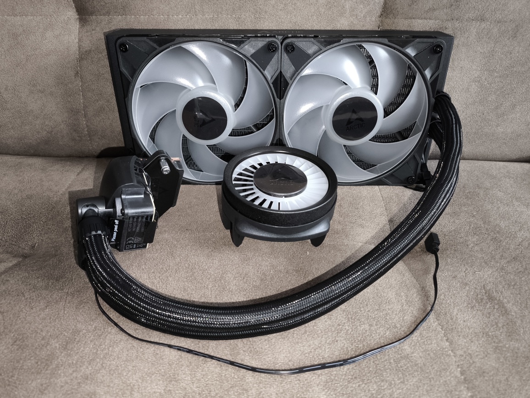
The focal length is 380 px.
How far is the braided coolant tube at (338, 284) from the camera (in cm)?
31.4
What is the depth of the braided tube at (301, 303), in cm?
31.4
